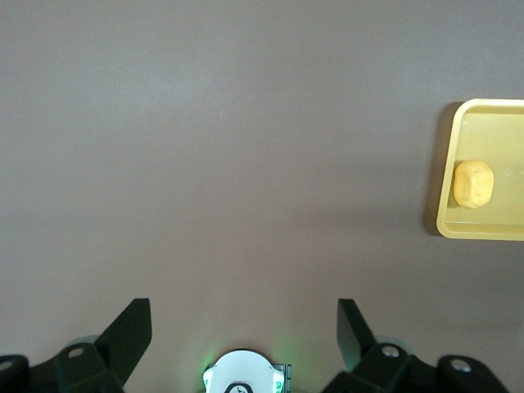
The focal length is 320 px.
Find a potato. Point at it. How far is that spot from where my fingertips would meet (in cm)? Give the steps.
Where the fingertips would meet: at (244, 319), depth ≈ 16.4 cm
Potato: at (473, 184), depth ≈ 56.9 cm
Forward = object depth - fingertip depth = 56.9 - 16.4 = 40.5 cm
Right of the fingertips ≈ 38.9 cm
Down from the fingertips ≈ -9.0 cm
Total distance = √(forward² + right² + down²) = √(40.5² + 38.9² + (-9.0)²) = 56.9 cm
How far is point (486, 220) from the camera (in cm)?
62.9
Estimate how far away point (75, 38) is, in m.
0.564
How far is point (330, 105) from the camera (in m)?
0.583
